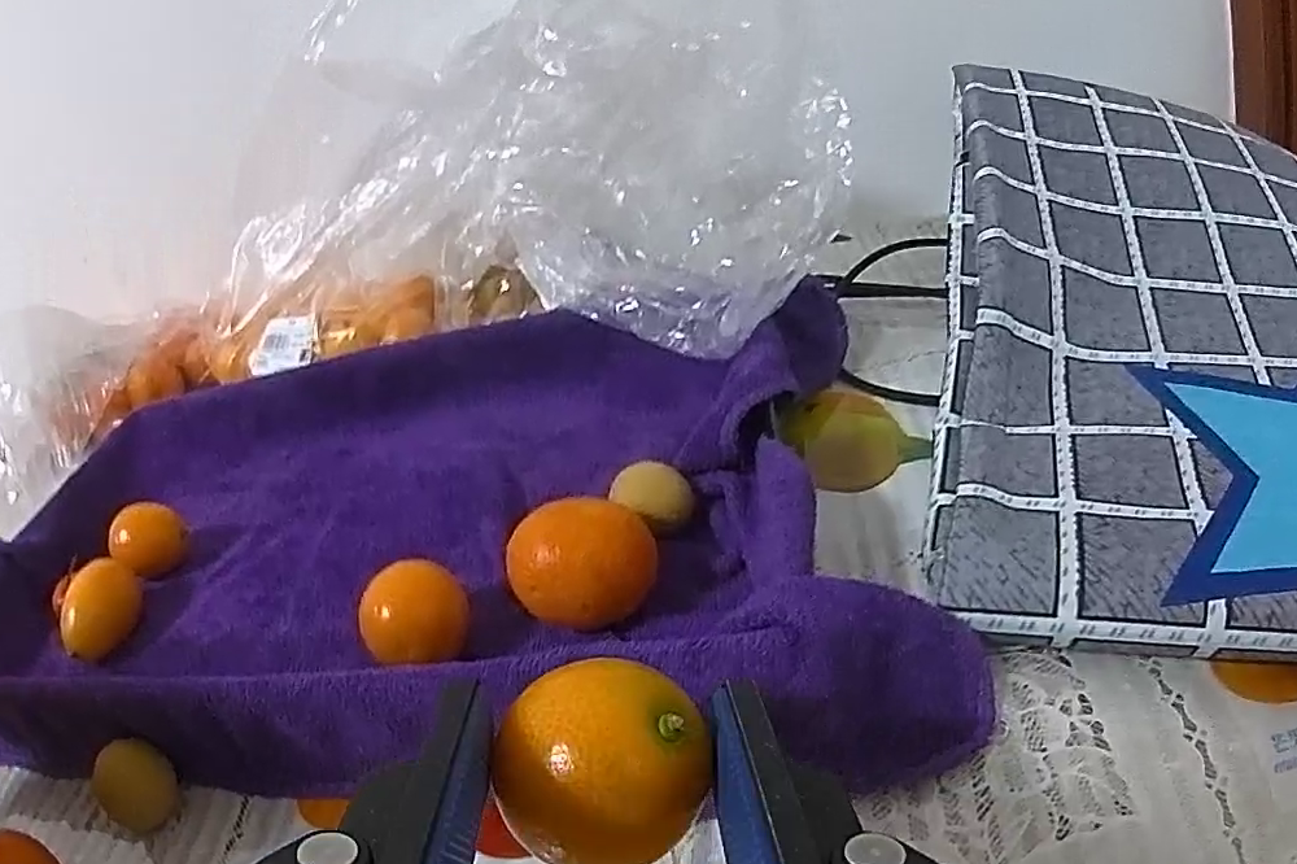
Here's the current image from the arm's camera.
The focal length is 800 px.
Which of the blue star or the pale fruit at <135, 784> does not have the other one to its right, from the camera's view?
the blue star

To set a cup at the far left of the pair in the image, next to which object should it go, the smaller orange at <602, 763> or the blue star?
the smaller orange

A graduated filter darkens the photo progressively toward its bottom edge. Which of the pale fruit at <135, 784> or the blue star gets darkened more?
the pale fruit

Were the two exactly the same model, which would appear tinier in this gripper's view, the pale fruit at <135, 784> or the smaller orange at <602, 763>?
the pale fruit

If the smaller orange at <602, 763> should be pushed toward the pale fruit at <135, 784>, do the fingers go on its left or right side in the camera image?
right

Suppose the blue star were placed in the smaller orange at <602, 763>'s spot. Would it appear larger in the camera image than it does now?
yes

